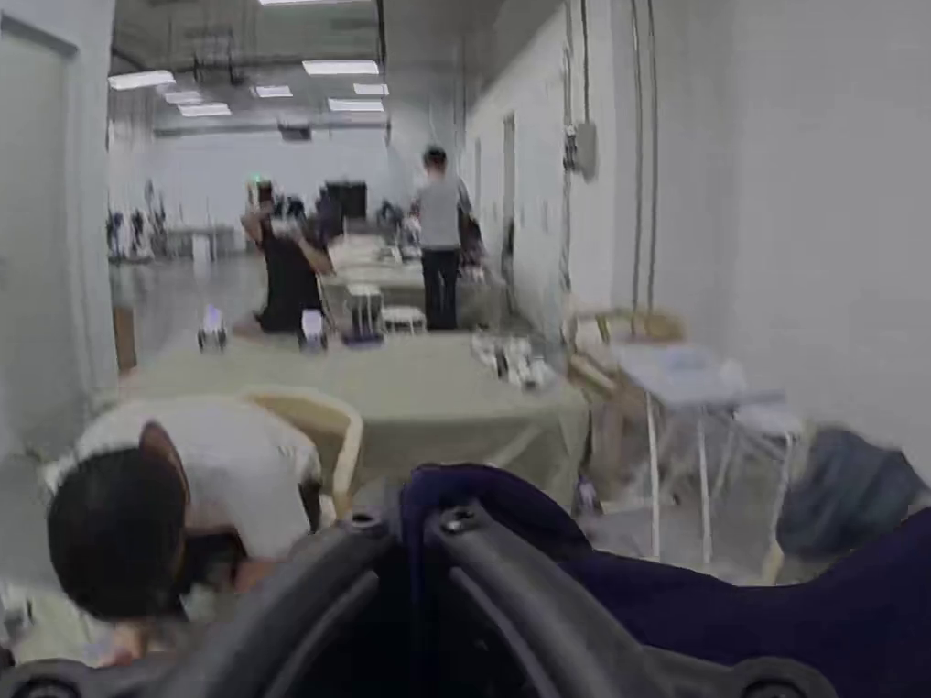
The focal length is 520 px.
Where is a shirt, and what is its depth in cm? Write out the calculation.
Position in the image: (443, 199)
Edges: (438, 177), (448, 248)
Span in pixels = sqrt((448 - 438)**2 + (248 - 177)**2) = 72 px
Physical span ~ 67.1 cm
Distance = focal length * physical span / span in pixels = 520 * 67.1 / 72 = 484.6 cm
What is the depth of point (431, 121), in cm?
713.8
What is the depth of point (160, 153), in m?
6.864
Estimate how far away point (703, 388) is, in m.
1.412
